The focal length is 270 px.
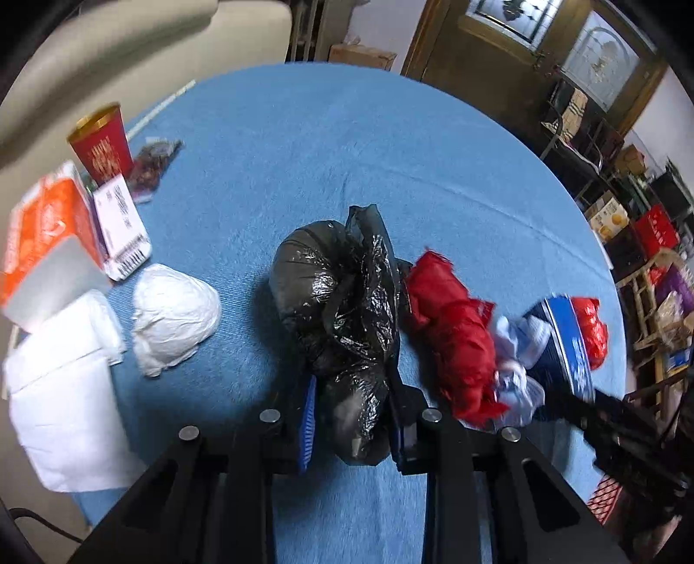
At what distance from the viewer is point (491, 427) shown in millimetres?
145

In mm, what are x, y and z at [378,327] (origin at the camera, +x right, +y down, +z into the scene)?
(12, 11, 97)

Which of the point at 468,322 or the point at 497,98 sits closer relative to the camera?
the point at 468,322

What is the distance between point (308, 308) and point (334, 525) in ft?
0.42

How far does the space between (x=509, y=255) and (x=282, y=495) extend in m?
0.28

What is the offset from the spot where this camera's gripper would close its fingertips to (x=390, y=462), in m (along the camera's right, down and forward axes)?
(0.027, 0.063, 0.005)

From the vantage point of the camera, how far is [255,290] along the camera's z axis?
6.61 inches

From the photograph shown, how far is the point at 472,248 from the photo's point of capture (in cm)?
22.1

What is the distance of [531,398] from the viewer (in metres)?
0.13

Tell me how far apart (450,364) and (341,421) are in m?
0.08

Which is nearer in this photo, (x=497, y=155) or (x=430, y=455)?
(x=430, y=455)

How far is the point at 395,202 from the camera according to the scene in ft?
0.74

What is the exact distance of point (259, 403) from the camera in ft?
0.46

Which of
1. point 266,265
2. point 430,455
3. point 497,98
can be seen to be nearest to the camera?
point 430,455

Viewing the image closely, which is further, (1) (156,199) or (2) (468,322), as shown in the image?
(1) (156,199)

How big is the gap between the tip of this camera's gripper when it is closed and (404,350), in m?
0.05

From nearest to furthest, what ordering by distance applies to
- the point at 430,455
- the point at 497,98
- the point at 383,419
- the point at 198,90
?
the point at 430,455 < the point at 383,419 < the point at 198,90 < the point at 497,98

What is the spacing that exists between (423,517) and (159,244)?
27.0cm

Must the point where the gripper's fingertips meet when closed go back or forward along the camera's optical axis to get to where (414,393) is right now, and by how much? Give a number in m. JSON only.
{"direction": "back", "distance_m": 0.039}

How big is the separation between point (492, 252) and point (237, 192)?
239 millimetres

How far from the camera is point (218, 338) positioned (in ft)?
0.49

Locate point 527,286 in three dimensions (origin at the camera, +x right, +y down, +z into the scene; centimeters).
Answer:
(17.7, -1.1, 21.7)

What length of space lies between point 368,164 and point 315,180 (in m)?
0.06

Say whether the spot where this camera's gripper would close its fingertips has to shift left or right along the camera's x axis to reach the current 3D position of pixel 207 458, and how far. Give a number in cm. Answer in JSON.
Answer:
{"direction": "left", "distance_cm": 4.0}

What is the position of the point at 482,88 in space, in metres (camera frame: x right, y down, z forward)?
(1.199, -1.850, 1.563)

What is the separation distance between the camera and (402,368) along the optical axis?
0.16 m

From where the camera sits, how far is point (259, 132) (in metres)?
0.24
